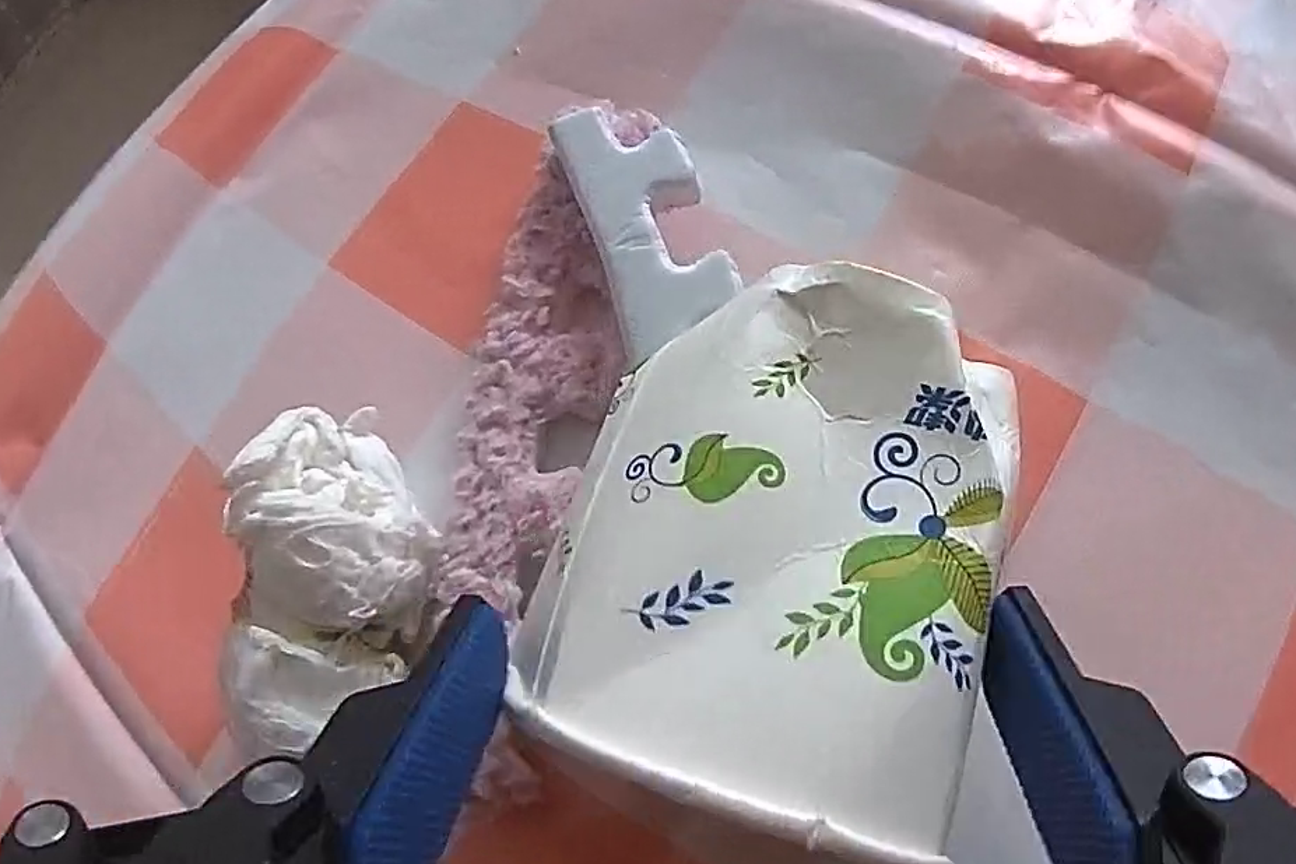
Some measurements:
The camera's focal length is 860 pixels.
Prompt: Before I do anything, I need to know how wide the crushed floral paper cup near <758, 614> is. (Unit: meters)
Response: 0.060 meters

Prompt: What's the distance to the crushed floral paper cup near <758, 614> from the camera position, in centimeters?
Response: 11.1 centimeters

